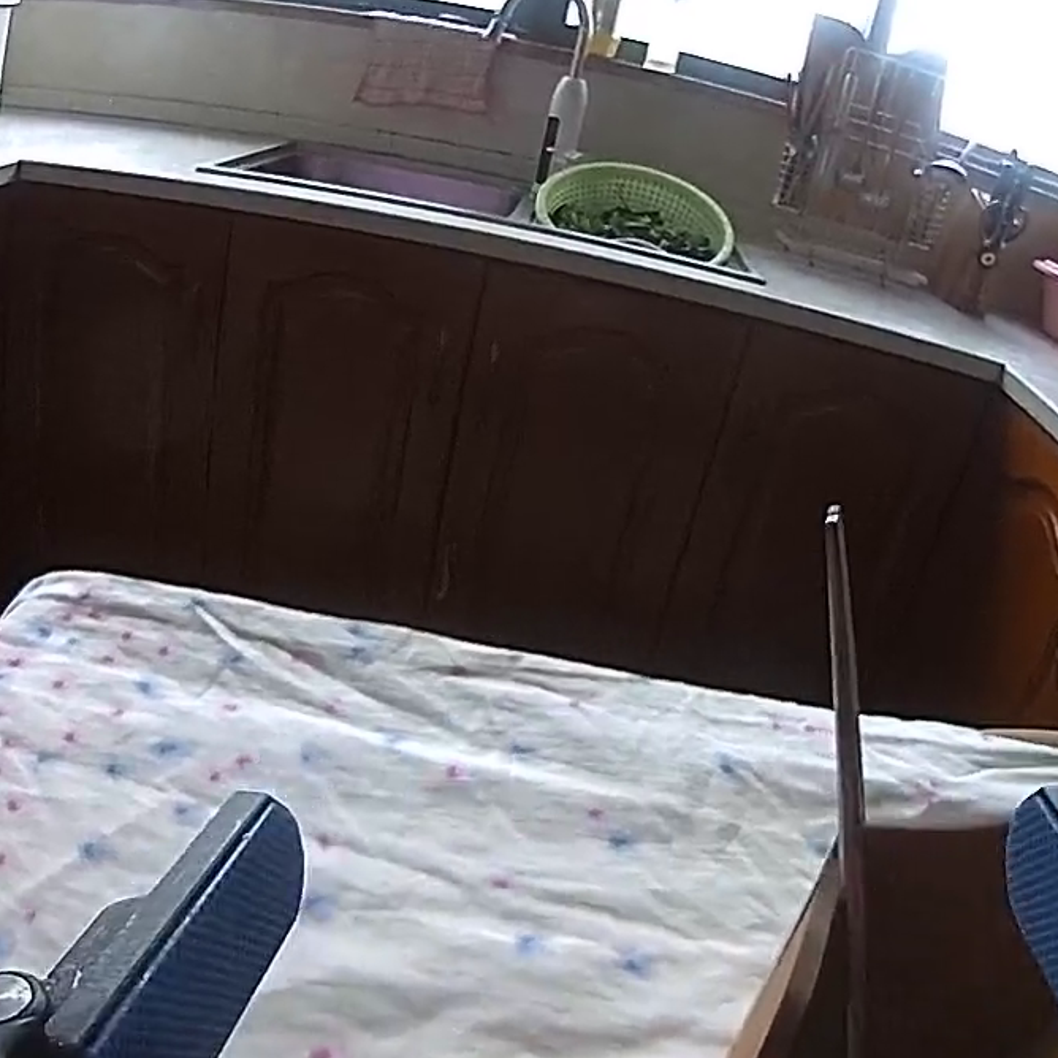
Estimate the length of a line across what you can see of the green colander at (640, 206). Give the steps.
Real size: about 30.6 cm
Opposite edges: (540, 185), (731, 225)
Size in the image = sqrt((731 - 540)^2 + (225 - 185)^2) = 195 px
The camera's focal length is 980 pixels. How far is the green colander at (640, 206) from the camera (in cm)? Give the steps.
Distance from the camera = focal length * real size / size in the image = 980 * 30.6 / 195 = 153.8 cm
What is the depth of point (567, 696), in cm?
46.8
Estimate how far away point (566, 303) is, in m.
1.238
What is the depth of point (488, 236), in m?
1.192
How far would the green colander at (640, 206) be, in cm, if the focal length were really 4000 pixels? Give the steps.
Distance from the camera = focal length * real size / size in the image = 4000 * 30.6 / 195 = 627.7 cm
